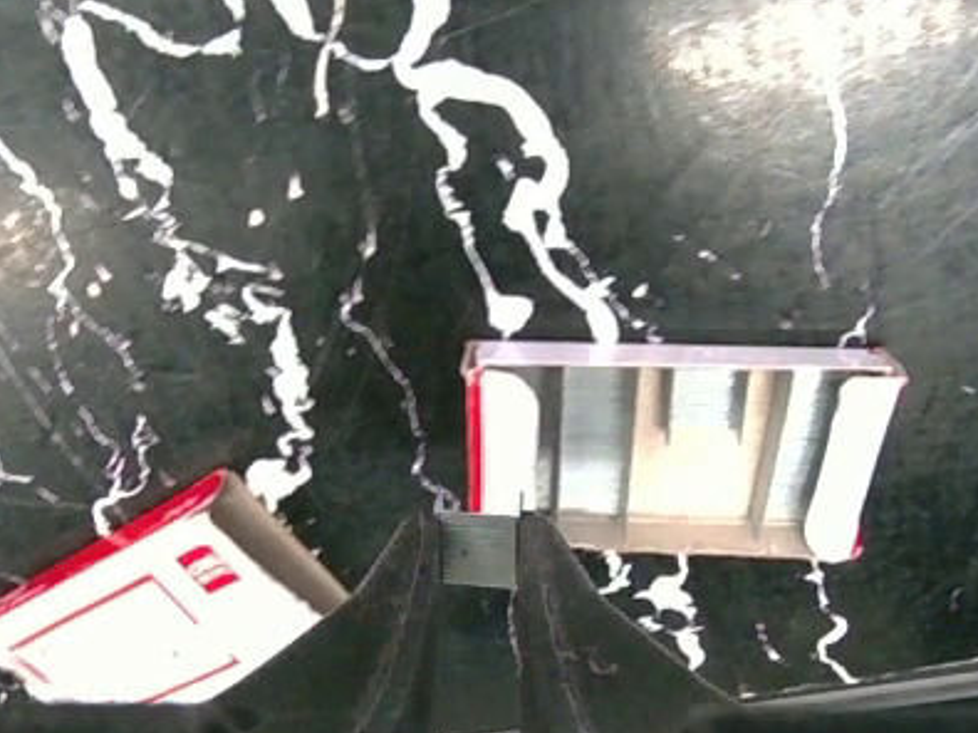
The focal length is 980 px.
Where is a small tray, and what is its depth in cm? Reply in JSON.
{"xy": [677, 451], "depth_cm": 17.2}
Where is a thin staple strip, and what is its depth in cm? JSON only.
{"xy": [471, 553], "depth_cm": 15.2}
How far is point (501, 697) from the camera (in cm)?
21.2
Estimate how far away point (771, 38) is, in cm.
13.6
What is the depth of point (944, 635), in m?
0.198
